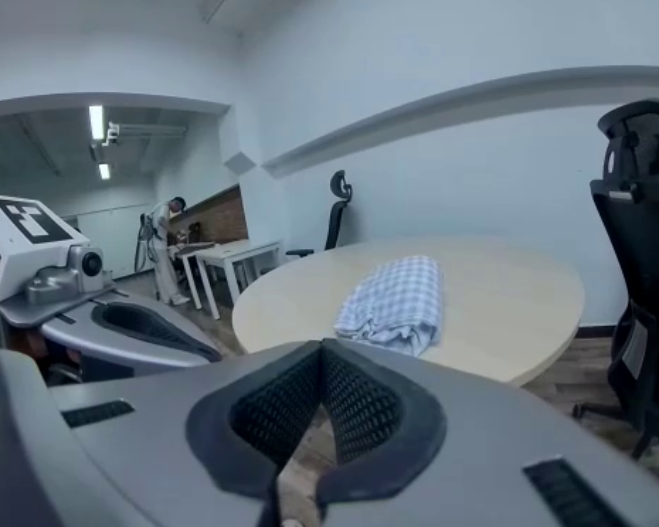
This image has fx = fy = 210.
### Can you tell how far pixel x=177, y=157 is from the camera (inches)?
129.2 inches

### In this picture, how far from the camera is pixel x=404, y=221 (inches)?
53.5 inches

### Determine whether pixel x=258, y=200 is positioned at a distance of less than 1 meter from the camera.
no

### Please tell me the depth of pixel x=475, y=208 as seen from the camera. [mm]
1076 millimeters

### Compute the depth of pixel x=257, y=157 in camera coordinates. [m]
1.817 meters

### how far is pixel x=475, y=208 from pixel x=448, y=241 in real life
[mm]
470 millimeters

